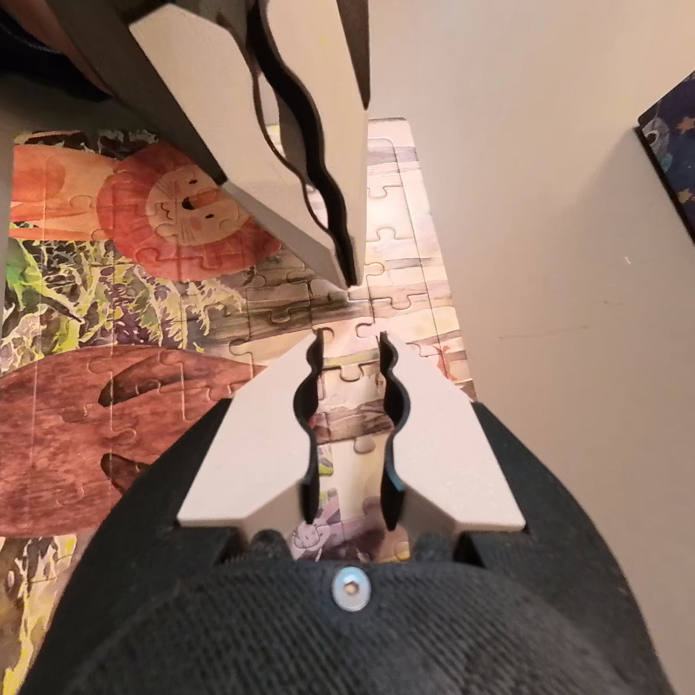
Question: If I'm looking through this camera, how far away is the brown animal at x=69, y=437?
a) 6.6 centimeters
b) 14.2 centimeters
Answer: b

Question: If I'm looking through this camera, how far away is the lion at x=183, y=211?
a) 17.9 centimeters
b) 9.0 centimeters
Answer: a

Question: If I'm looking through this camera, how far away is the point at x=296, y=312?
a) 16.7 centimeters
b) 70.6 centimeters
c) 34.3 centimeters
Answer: a

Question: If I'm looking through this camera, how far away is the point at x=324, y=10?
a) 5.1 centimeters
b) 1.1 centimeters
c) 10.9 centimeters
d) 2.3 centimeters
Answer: c

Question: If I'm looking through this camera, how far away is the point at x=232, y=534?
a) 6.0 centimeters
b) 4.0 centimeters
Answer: a

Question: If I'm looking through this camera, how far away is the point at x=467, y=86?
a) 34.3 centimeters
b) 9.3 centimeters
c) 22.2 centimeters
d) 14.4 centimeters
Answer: c

